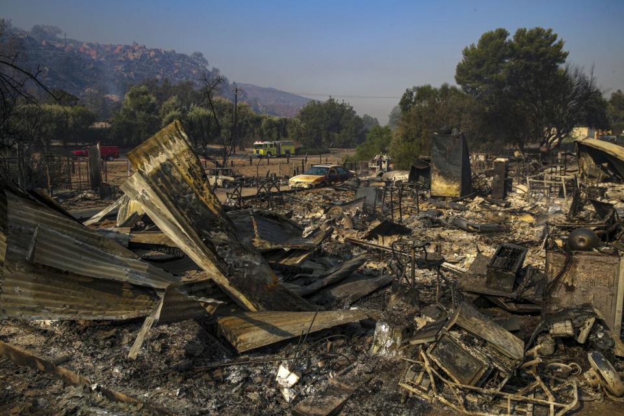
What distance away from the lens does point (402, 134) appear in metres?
27.8

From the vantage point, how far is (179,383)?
436 centimetres

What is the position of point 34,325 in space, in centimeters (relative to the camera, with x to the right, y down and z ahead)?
(-344, 146, 559)

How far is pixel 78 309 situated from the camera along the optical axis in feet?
14.6

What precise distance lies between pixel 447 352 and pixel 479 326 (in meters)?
0.41

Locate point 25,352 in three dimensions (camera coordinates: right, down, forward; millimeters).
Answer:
(-3112, 1572, 4891)

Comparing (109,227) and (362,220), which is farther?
(362,220)

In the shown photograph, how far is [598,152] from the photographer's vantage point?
19031 millimetres

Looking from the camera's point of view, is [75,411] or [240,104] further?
[240,104]

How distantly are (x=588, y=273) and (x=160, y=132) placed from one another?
5.29 meters

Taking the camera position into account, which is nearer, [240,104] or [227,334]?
[227,334]

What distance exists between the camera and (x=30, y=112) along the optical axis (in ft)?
71.5

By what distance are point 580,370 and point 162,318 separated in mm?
4222

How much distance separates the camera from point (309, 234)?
9.91m

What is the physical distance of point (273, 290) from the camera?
525 centimetres

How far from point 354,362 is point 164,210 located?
259 cm

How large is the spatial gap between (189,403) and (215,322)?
1.14 meters

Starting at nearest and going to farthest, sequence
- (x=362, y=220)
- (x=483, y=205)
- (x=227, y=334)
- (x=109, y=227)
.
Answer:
(x=227, y=334)
(x=109, y=227)
(x=362, y=220)
(x=483, y=205)

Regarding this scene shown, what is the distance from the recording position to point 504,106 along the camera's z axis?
34.8 meters

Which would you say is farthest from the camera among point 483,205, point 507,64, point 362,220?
point 507,64

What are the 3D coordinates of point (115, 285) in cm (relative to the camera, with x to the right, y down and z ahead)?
(-203, 80, 465)

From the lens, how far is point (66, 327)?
546 cm

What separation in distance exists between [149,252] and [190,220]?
1.82 meters
